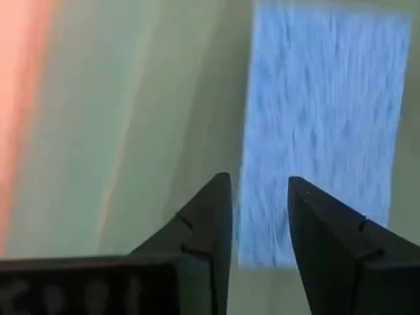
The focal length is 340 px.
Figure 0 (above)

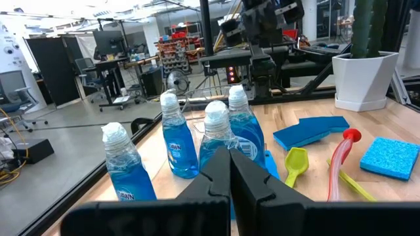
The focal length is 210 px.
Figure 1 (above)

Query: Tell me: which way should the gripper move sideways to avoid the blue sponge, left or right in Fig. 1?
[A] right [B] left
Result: B
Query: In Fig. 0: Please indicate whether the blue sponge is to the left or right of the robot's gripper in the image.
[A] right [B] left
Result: A
